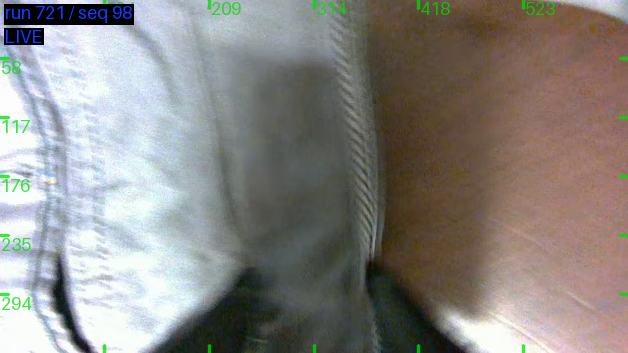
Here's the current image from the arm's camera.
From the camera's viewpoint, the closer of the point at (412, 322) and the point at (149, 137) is the point at (412, 322).
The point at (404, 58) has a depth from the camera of 90 millimeters.
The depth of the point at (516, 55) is 81 millimeters.
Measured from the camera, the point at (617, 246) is 80 millimeters away.
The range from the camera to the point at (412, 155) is 91 millimeters.
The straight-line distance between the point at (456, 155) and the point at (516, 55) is 29 millimeters.
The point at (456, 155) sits 88 millimeters from the camera.
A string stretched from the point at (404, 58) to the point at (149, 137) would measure 95 millimeters.
